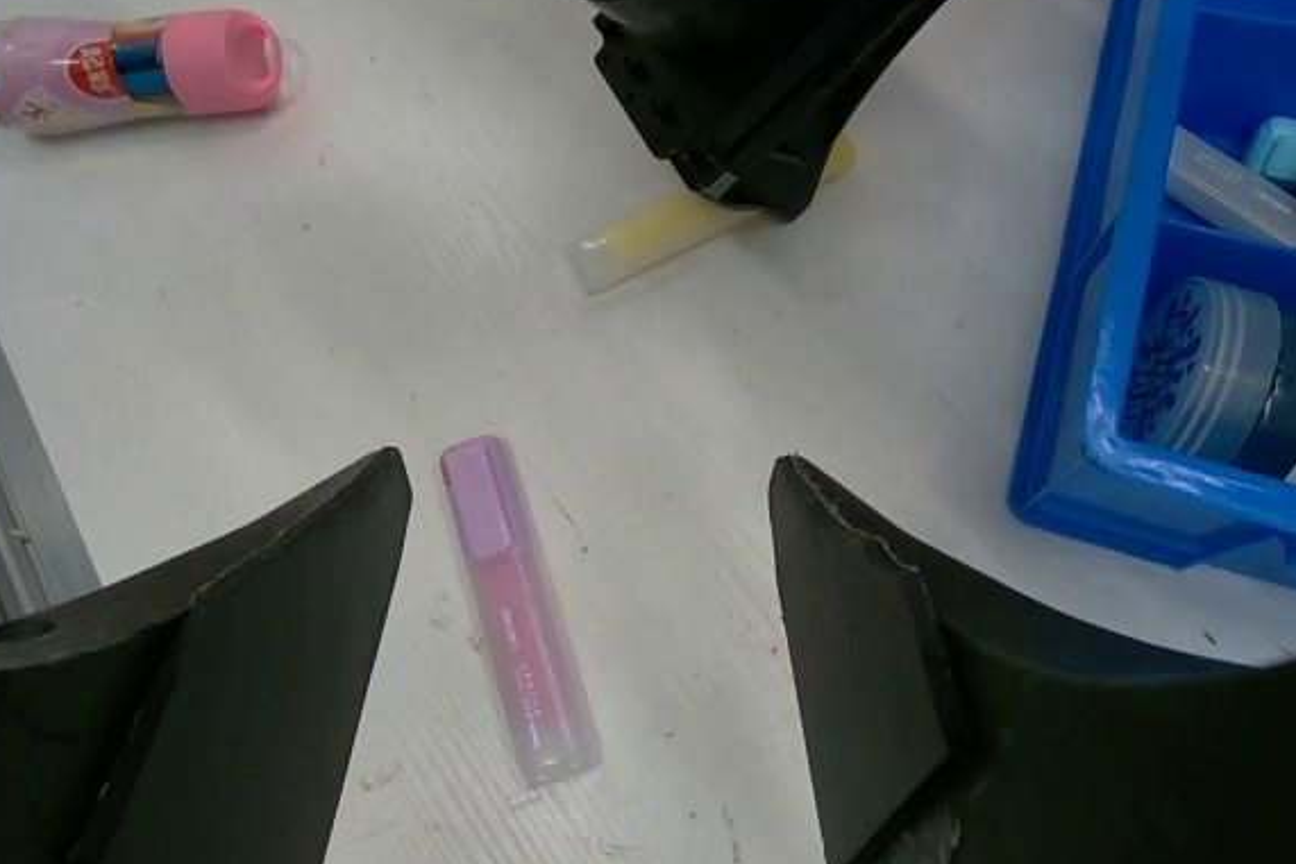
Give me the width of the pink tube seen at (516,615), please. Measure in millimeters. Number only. 26
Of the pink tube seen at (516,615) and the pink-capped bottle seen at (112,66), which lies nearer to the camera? pink tube
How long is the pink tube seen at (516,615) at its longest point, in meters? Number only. 0.117
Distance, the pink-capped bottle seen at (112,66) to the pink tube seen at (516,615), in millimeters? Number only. 288
